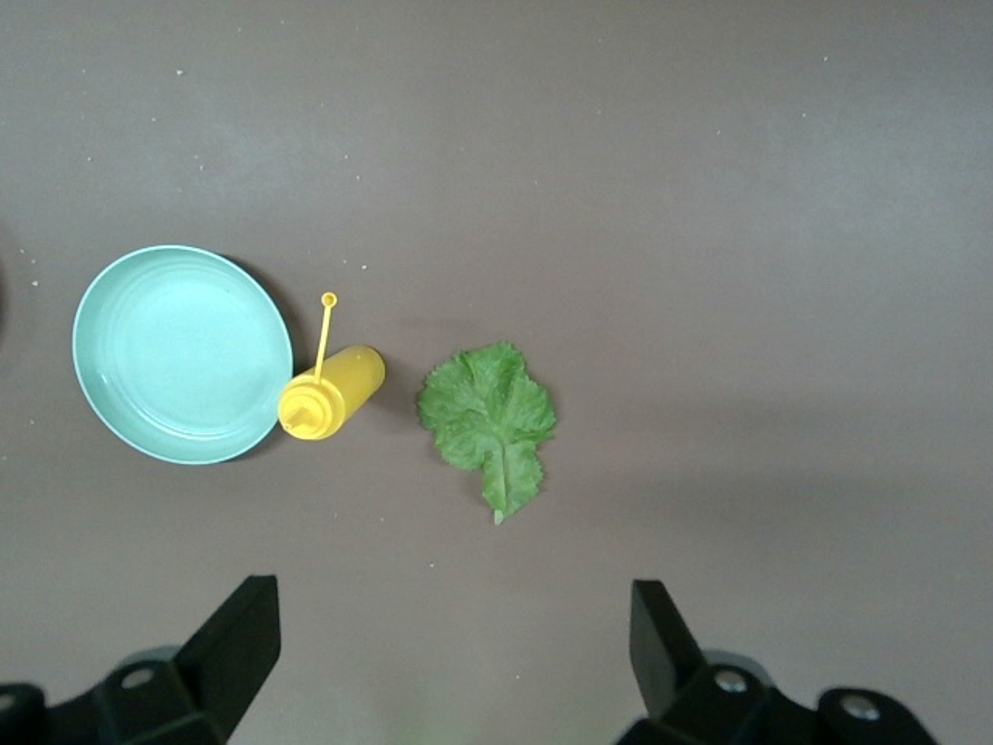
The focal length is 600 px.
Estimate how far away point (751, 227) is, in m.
0.52
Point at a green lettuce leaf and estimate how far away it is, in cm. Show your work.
Pixel: (487, 415)
Endpoints: (449, 360), (539, 488)
Size in pixels = √((539 - 449)² + (488 - 360)²) = 156 px
Real size ≈ 14.8 cm
Distance from the camera = focal length × real size / size in pixels = 600 × 14.8 / 156 = 56.9 cm
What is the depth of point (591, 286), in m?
0.54
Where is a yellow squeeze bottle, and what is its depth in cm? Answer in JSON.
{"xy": [326, 395], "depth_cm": 41.1}
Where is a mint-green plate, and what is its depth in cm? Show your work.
Pixel: (180, 340)
Endpoints: (73, 354), (290, 354)
Size in pixels = 290 - 73 = 217 px
Real size ≈ 19.6 cm
Distance from the camera = focal length × real size / size in pixels = 600 × 19.6 / 217 = 54.2 cm
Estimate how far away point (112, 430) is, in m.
0.57
